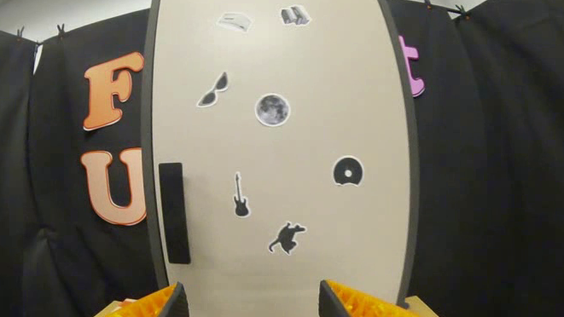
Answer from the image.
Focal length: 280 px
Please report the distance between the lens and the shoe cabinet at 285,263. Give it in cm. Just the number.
34.7

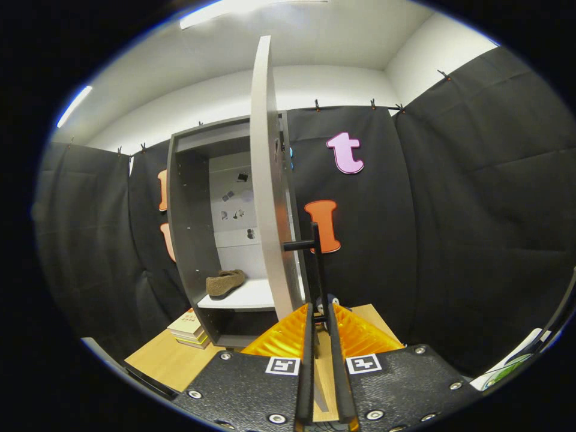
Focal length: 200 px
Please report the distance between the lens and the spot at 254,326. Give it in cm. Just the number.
63.9

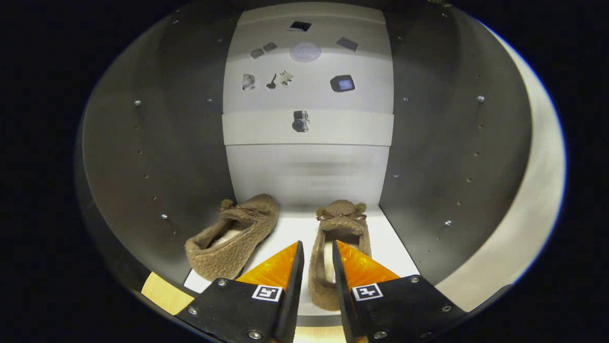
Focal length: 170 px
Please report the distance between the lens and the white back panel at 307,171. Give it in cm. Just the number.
33.7

